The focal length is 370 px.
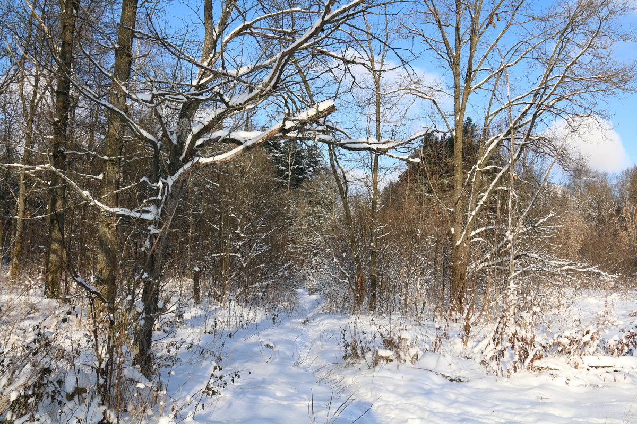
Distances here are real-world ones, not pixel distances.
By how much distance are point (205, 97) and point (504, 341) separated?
15.9 feet

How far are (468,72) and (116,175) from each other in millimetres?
8048

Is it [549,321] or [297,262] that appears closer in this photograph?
[549,321]

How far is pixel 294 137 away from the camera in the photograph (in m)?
4.26

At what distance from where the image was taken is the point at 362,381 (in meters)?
4.18

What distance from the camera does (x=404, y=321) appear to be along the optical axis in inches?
280

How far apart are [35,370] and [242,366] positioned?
85.9 inches

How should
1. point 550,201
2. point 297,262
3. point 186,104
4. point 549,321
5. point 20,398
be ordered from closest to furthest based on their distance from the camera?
point 20,398, point 186,104, point 549,321, point 550,201, point 297,262

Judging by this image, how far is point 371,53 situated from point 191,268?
29.2 feet

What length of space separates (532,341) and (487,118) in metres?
5.90

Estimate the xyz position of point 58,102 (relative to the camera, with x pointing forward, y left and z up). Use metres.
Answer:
(7.84, 5.51, 2.32)

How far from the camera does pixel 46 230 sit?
762 cm

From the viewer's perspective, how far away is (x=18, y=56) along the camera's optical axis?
9.13 meters

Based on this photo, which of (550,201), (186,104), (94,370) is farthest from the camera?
(550,201)

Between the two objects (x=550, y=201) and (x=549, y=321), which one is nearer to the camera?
(x=549, y=321)

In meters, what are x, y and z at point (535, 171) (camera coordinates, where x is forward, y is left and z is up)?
(11.44, -6.73, 1.24)

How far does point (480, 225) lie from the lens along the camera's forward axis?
12219 millimetres

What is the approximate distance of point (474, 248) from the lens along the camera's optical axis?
916 centimetres

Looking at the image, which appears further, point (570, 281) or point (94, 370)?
point (570, 281)

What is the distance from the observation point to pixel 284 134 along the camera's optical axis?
4.23 meters

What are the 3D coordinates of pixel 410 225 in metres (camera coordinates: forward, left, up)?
(10.65, -2.64, -0.39)

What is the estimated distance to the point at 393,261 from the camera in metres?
12.3

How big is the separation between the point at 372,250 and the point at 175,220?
6.83 meters
